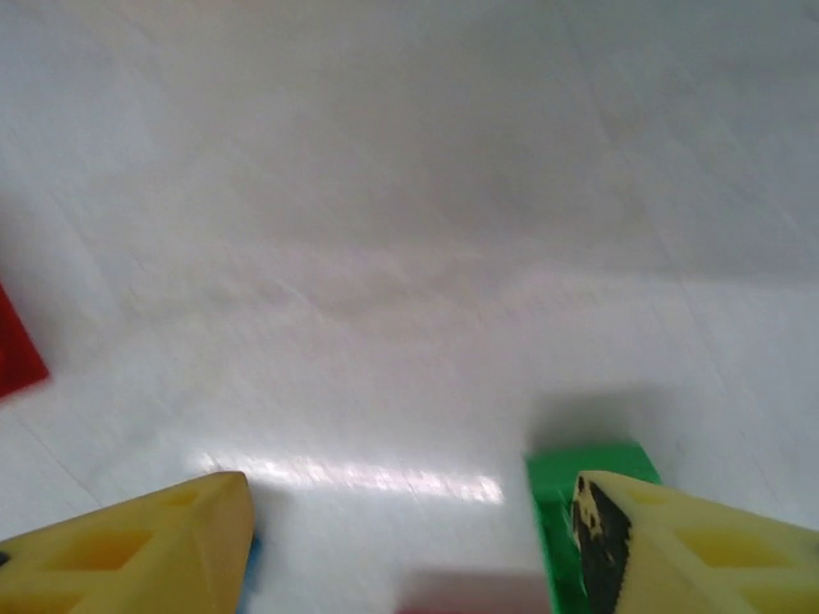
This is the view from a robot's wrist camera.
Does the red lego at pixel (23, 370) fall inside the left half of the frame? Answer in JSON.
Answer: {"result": "yes"}
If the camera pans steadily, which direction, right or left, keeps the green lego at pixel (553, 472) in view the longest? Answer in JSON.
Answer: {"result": "right"}
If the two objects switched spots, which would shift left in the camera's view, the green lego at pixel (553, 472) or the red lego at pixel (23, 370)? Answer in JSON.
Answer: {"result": "the green lego"}
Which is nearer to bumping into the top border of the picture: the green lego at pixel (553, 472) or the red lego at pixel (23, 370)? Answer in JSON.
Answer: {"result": "the red lego"}
